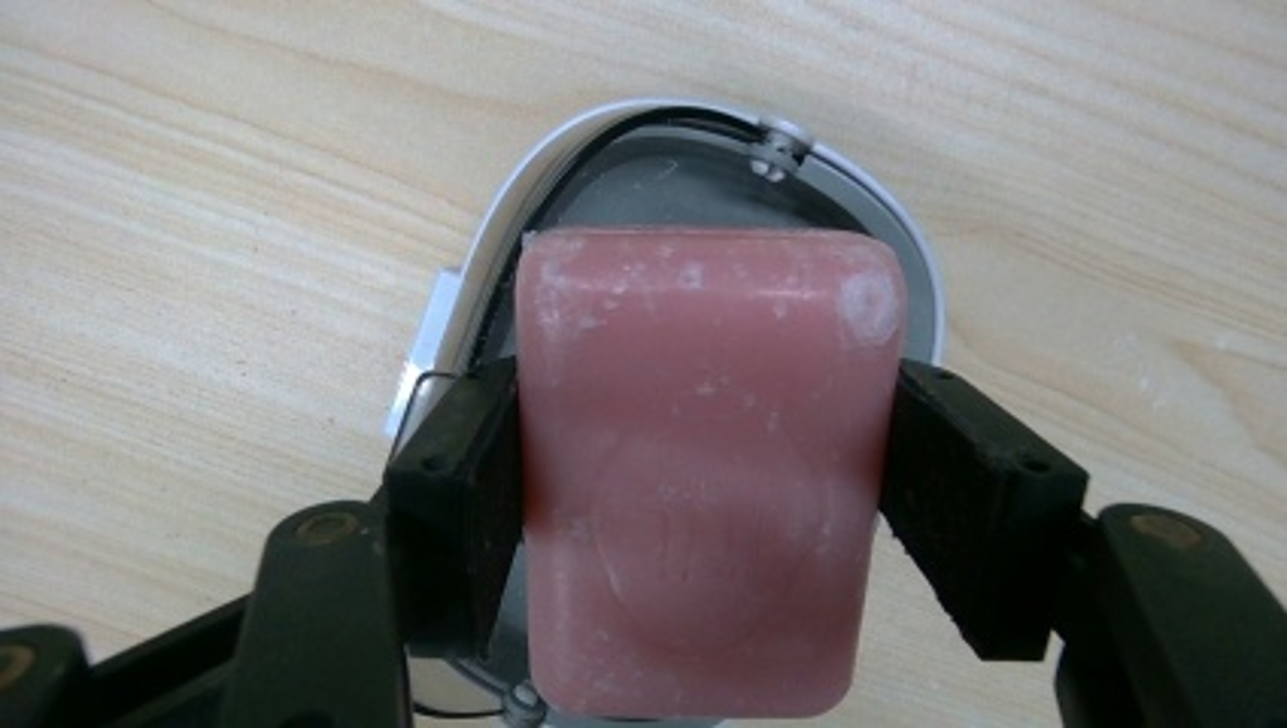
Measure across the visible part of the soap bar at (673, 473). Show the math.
Actual size ≈ 4.5 cm
Edges: (526, 473), (878, 473)
Size in the image = 878 - 526 = 352 px
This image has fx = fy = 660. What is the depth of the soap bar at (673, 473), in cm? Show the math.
Depth = focal length * actual size / size in the image = 660 * 4.5 / 352 = 8.4 cm
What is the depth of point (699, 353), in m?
0.080
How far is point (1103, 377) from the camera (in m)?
0.169
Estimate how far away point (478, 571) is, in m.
0.071
